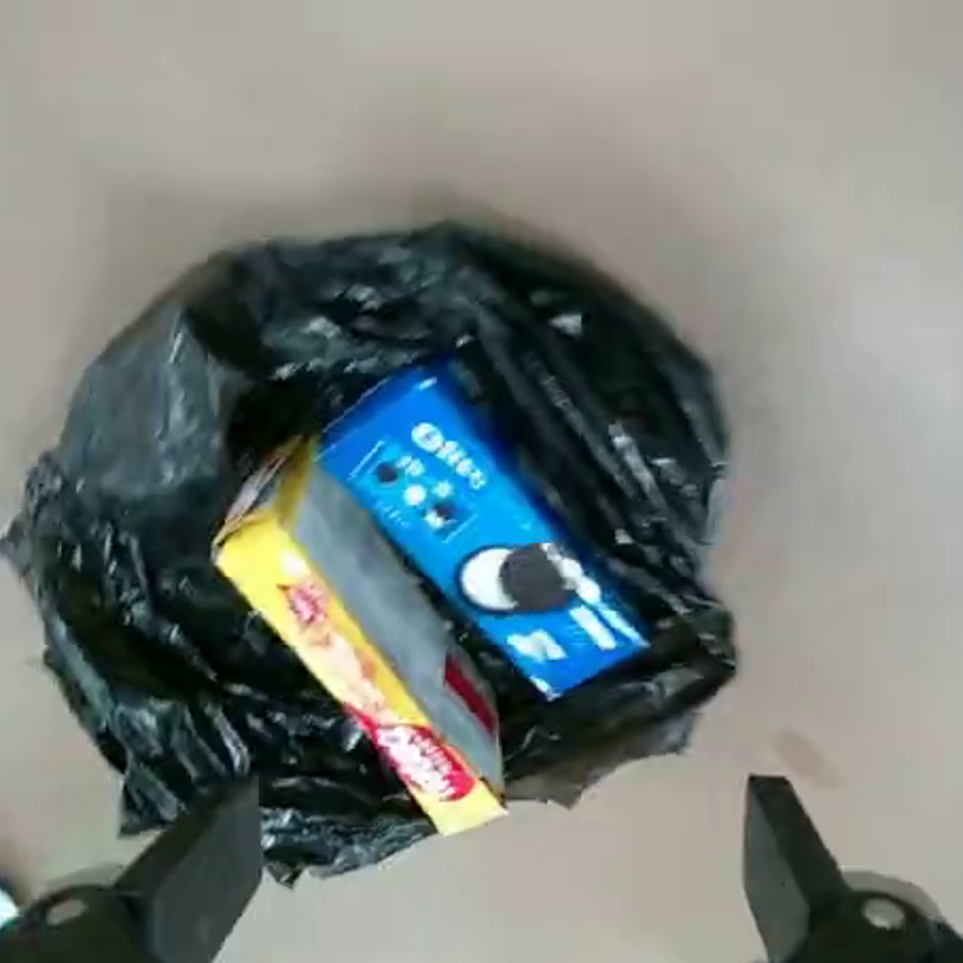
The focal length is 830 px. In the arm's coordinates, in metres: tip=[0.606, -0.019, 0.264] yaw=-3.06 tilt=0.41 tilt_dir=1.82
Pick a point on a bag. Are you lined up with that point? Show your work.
Bag: at (187, 639)
Where the gripper would land: (500, 372)
Error right in the image: about -0.182 m
Error up in the image: about -0.165 m
Image right, in the arm's axes = (cos(yaw), sin(yaw)) = (cos(-3.06), sin(-3.06)) = (-0.997, -0.082)
Image up, in the arm's axes = (-sin(yaw), cos(yaw)) = (0.082, -0.997)
Move = error right * image right + error up * image up = -0.182 * (-0.997, -0.082) + (-0.165) * (0.082, -0.997) = (0.168, 0.179) m
Goal = tip + move = (0.606, -0.019) + (0.168, 0.179) = (0.774, 0.160) m
Length of the move = sqrt(0.168^2 + 0.179^2) = 0.245 m
Lined up (within 0.02 m)? 0.245 >= 0.02, so no
